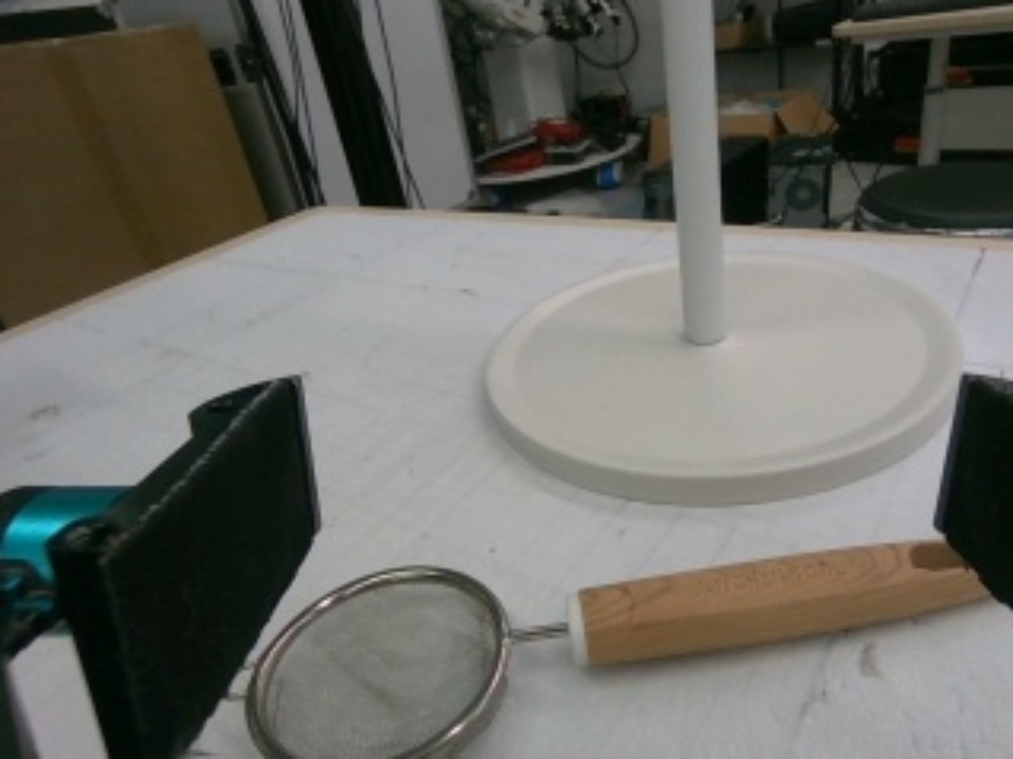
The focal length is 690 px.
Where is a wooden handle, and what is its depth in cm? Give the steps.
Position in the image: (763, 601)
Endpoints: (776, 561), (787, 637)
Size in pixels = sqrt((787 - 776)**2 + (637 - 561)**2) = 77 px
Physical size ~ 1.9 cm
Distance from the camera = focal length * physical size / size in pixels = 690 * 1.9 / 77 = 17.0 cm
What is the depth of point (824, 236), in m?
0.435
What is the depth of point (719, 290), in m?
0.302
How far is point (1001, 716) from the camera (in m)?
0.159
